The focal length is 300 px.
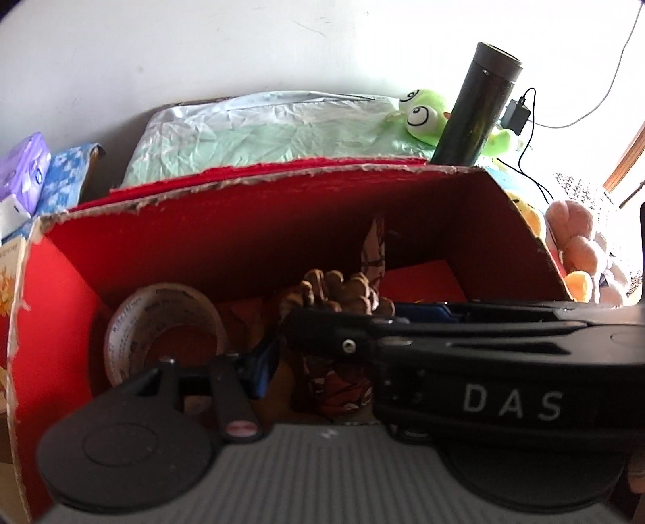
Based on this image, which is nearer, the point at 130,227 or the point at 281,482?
the point at 281,482

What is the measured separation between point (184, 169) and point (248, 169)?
0.234 meters

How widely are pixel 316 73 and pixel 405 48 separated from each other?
17.7cm

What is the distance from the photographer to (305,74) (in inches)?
17.86

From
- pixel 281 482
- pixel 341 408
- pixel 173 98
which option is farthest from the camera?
pixel 173 98

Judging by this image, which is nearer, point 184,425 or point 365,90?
point 184,425

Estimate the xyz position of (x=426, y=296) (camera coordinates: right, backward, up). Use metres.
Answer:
(0.074, -0.227, -0.023)

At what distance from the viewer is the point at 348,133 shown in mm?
409

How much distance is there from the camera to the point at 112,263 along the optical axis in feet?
0.506

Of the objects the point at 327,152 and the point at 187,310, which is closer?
the point at 187,310

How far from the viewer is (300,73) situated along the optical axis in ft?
1.477

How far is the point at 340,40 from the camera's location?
0.407m

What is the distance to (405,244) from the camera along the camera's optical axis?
0.765ft

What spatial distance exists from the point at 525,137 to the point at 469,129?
0.311 m

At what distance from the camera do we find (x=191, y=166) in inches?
12.88

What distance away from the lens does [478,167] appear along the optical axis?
189 mm

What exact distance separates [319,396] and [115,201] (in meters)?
0.168

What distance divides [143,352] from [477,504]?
0.238 metres

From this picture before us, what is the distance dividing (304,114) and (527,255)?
390 mm

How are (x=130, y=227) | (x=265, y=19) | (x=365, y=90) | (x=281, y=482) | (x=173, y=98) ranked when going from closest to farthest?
1. (x=281, y=482)
2. (x=130, y=227)
3. (x=265, y=19)
4. (x=173, y=98)
5. (x=365, y=90)

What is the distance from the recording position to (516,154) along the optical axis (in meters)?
0.499

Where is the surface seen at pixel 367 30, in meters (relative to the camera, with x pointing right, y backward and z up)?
(0.061, -0.398, 0.412)

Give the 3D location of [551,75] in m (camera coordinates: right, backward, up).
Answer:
(0.572, -0.498, 0.500)
